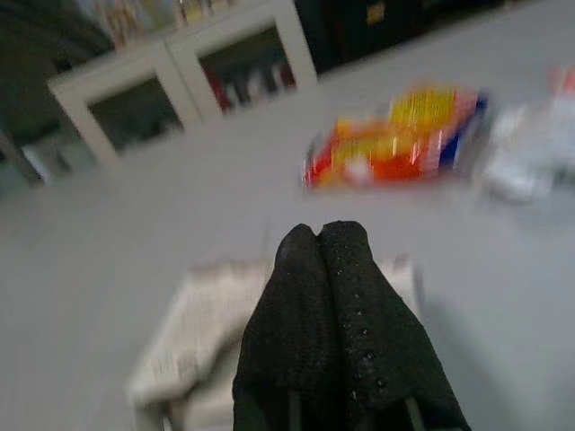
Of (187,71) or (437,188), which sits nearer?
(437,188)

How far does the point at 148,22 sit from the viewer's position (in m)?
1.193

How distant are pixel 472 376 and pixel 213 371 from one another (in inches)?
3.54

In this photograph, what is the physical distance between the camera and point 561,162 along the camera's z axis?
0.556 ft

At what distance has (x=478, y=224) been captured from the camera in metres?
0.175

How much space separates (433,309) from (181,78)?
1.061m

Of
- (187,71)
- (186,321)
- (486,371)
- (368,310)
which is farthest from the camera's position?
(187,71)

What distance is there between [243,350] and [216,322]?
0.088m

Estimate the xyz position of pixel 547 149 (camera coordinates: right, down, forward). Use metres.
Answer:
(0.123, -0.031, 0.171)

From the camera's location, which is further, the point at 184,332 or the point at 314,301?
the point at 184,332

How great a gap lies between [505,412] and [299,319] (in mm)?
83

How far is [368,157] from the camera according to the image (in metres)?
0.244

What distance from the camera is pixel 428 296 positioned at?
148mm

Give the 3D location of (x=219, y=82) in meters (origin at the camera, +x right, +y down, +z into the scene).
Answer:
(-0.203, -0.396, 1.084)

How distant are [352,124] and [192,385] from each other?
0.711 feet

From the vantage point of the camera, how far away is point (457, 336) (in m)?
0.129

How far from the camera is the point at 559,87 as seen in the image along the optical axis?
0.184 metres

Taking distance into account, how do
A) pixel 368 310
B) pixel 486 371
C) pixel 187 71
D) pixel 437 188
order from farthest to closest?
1. pixel 187 71
2. pixel 437 188
3. pixel 486 371
4. pixel 368 310

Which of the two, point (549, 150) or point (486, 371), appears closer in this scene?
point (486, 371)

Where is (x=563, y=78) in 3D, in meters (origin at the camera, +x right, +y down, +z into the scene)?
(0.146, -0.072, 0.190)

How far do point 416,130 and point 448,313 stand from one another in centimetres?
13.7

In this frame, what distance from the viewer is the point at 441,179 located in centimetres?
21.8

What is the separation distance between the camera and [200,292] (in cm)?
16.6
